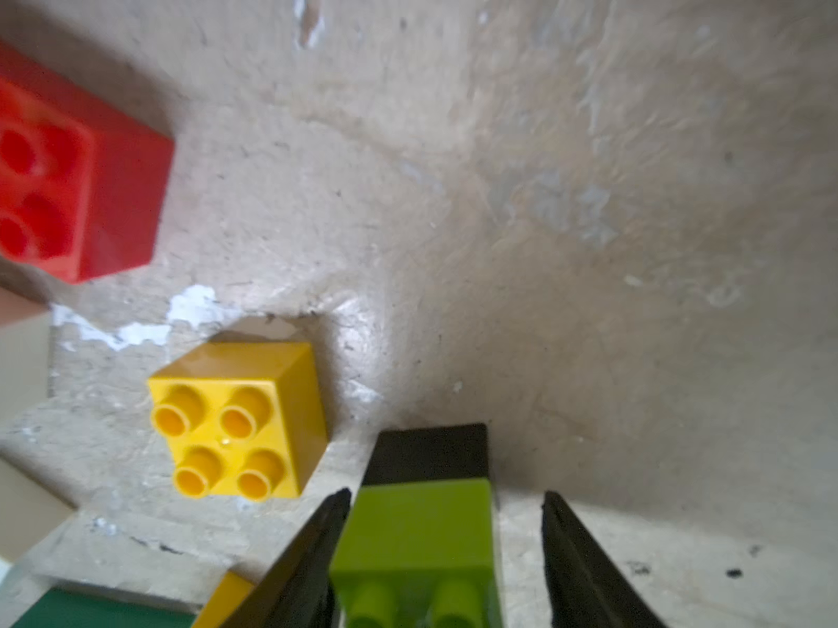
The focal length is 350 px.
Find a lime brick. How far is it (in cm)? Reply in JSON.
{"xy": [417, 535], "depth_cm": 7.1}
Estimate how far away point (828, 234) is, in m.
0.076
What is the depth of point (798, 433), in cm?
9.1
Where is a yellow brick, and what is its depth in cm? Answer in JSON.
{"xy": [236, 422], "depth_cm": 8.1}
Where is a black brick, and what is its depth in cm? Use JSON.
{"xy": [430, 453], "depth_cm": 9.2}
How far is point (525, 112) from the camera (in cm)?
7.4
